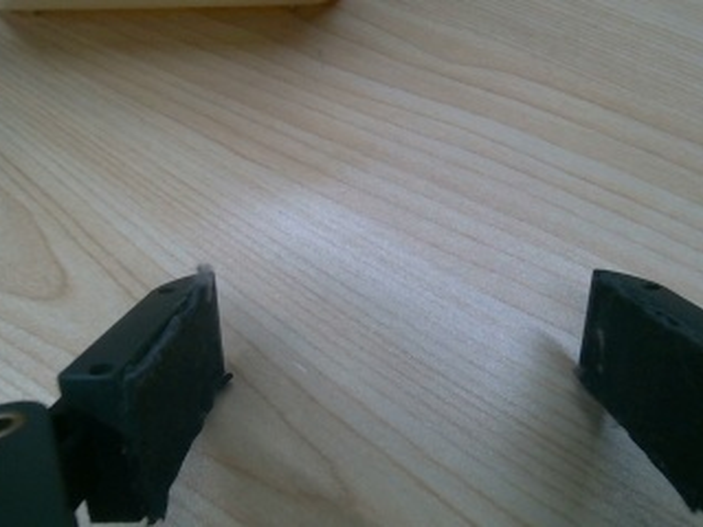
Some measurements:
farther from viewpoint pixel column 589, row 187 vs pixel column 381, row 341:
pixel column 589, row 187
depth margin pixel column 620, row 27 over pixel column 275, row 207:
0.040 m
